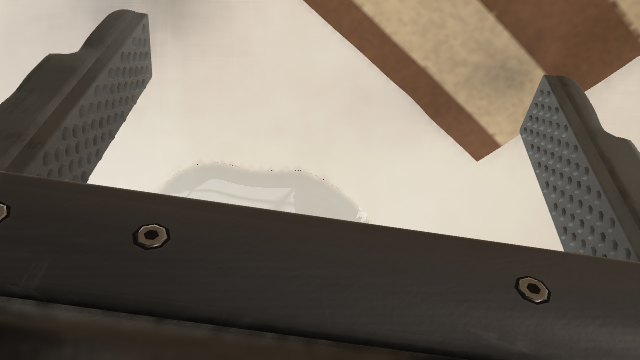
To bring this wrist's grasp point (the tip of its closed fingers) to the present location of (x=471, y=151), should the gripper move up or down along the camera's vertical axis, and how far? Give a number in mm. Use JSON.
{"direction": "down", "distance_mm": 21}

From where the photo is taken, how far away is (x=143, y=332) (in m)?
0.061

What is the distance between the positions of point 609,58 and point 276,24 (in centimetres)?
9.9

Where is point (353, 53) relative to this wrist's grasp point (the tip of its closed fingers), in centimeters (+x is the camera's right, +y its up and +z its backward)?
(0.4, 0.8, -0.9)

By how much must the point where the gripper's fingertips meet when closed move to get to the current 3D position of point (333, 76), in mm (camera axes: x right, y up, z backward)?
(-2, 2, -15)

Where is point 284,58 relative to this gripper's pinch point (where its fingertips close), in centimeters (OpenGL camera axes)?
(-1.8, 0.7, -1.2)

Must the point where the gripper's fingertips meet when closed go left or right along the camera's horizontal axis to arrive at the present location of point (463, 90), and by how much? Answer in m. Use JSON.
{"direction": "right", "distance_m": 0.038}

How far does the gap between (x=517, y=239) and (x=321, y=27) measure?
113 mm

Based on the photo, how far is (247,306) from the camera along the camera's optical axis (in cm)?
6.6

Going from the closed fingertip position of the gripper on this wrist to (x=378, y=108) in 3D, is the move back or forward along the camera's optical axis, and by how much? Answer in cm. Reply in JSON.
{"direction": "forward", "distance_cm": 2.1}

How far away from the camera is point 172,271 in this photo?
0.224ft

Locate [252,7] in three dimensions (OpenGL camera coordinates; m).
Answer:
(-0.020, 0.051, -0.163)

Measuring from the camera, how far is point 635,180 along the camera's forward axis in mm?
120

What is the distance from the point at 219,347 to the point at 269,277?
0.012 meters

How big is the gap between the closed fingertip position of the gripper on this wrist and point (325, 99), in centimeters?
2.1

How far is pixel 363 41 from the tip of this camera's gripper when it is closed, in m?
0.014

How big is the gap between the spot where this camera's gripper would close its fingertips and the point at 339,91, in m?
0.018

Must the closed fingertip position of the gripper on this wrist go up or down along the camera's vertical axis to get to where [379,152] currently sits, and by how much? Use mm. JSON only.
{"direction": "down", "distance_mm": 21}

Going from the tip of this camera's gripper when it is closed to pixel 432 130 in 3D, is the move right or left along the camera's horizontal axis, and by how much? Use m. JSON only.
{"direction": "right", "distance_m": 0.031}

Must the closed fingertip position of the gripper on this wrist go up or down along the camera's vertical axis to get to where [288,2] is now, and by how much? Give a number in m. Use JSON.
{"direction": "up", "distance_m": 0.021}
